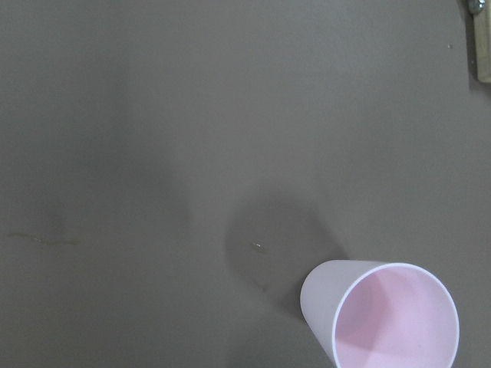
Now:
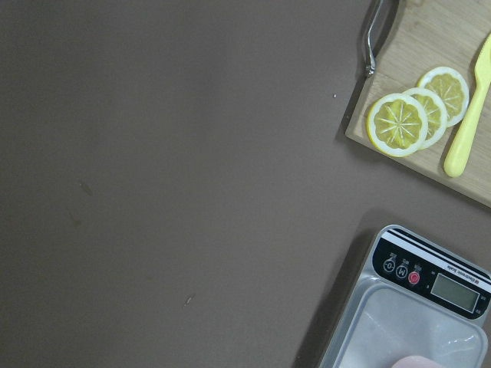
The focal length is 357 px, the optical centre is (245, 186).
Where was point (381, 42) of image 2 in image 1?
out of view
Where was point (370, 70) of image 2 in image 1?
[479, 4]
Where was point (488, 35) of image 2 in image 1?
out of view
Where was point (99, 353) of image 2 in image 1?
out of view
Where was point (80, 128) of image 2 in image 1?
[226, 187]
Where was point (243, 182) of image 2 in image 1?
[403, 173]
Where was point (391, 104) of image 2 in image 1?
out of view
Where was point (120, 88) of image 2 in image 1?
[246, 129]
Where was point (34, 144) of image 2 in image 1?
[188, 224]
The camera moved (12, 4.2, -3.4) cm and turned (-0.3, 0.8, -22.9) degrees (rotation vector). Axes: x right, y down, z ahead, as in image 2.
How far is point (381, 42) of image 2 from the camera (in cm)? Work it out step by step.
In image 1: out of view, so can't triangulate
Depth ≈ 33.8 cm
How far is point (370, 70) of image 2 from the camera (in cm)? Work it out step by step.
In image 1: (479, 4)
Lens distortion: small
With the camera's turn undone = (479, 4) rotated by (0.3, -0.8, 22.9) degrees = (525, 107)
Disparity in x = 525 − 370 = 155 px
Pixels from centre = 525 − 245 = 280 px
Depth = (focal length × move right − pixels from centre × move ahead) / disparity = (357 × 12 − 280 × (-3.4)) / 155 = (4284 − (-952)) / 155 = 5236 / 155 = 33.8 cm
